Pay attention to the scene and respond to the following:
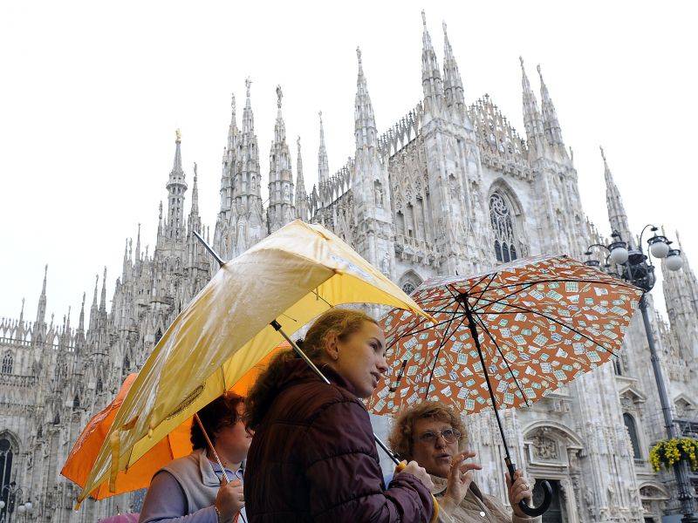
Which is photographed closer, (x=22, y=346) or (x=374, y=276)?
(x=374, y=276)

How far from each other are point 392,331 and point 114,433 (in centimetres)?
243

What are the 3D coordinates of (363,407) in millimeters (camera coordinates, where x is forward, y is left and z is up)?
(1999, -46, -467)

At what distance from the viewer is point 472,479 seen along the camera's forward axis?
290cm

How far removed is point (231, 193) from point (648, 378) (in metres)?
19.1

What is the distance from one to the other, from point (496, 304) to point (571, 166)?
26358mm

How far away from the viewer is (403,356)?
471 cm

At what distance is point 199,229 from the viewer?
2966cm

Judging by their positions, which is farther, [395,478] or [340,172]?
[340,172]

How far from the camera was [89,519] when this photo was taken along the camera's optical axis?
27.0 meters

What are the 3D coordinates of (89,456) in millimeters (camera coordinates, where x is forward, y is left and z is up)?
(4621, 1916, -1439)

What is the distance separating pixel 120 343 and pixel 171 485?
1000 inches

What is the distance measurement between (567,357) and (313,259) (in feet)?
10.2

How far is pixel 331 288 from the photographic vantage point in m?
3.19

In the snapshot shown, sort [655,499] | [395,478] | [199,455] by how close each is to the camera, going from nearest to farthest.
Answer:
[395,478] < [199,455] < [655,499]

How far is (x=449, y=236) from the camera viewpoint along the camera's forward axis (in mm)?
21953

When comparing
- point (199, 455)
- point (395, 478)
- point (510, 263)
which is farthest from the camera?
point (510, 263)

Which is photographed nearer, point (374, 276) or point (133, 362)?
point (374, 276)

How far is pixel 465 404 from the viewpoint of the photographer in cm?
477

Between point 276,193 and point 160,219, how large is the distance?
1401cm

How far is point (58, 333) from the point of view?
151ft

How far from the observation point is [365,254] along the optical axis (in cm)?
2019

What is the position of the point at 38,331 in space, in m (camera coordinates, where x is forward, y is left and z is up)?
(45.28, 22.43, -5.08)
